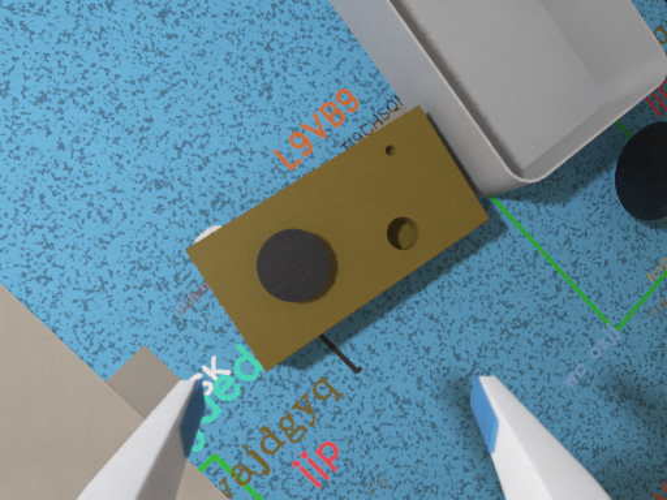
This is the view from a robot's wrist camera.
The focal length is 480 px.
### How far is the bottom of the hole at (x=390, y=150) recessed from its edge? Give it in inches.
0.2 in

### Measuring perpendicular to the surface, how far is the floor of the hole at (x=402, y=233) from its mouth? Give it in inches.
0.6 in

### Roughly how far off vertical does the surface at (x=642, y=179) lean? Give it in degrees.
0 deg

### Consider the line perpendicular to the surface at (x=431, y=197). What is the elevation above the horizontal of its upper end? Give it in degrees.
90 deg

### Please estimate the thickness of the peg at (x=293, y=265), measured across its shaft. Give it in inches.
1.7 in

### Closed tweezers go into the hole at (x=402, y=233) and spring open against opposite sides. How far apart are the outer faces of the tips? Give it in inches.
0.8 in

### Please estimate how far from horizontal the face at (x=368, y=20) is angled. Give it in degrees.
90 deg

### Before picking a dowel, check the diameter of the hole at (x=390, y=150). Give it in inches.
0.3 in

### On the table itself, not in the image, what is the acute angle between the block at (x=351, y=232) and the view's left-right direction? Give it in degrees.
33 deg

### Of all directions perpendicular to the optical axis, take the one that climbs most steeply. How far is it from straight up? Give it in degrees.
81 deg

